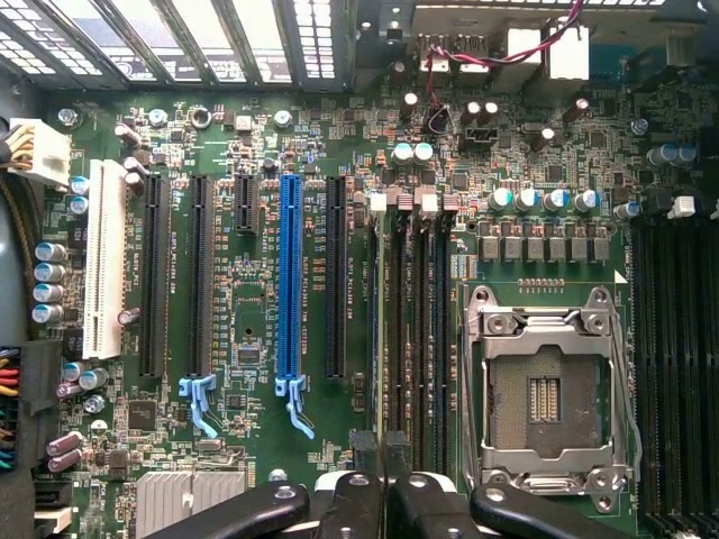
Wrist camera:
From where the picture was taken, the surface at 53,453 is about 0.19 m away.
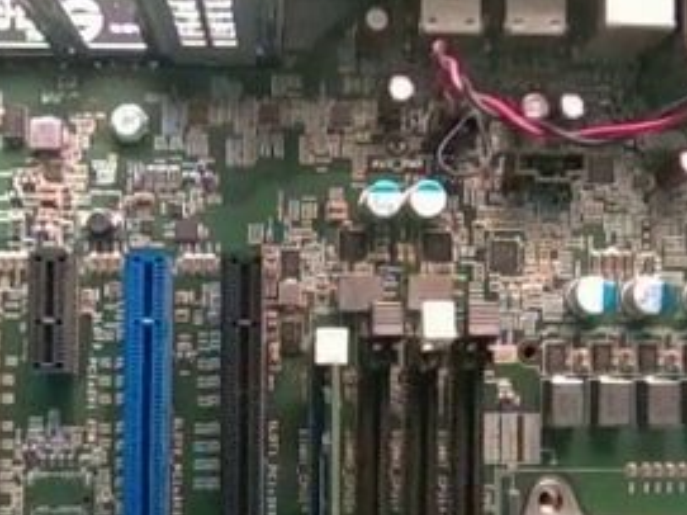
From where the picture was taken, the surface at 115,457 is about 0.21 m away.
